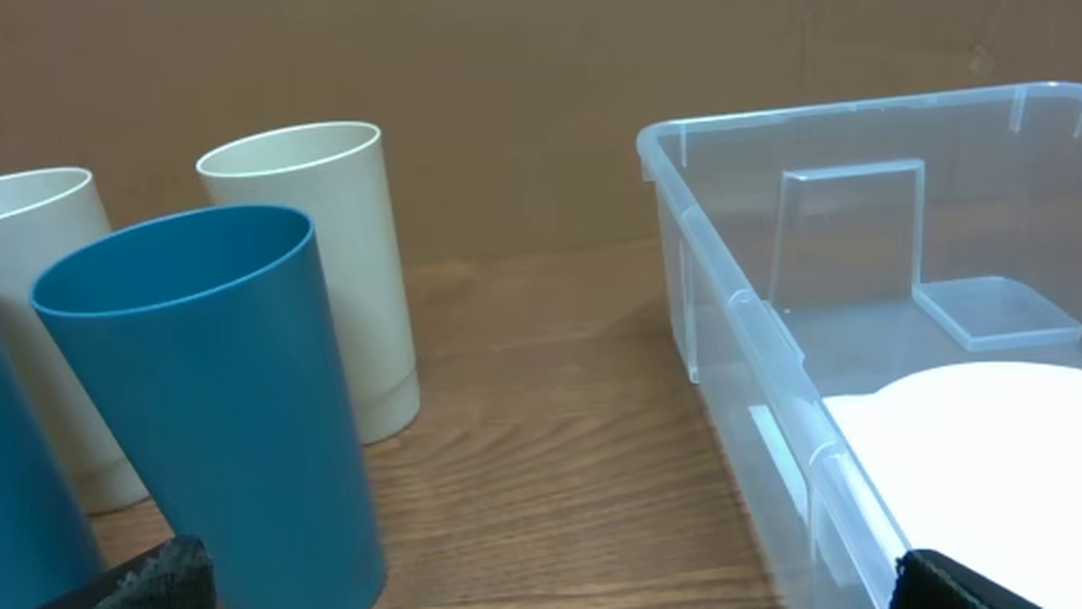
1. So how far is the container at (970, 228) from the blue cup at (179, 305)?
~46.6 cm
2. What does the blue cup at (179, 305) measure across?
~7.6 cm
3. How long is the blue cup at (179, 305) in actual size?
~17.8 cm
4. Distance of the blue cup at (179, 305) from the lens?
~19.9 cm
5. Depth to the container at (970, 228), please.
~45.8 cm
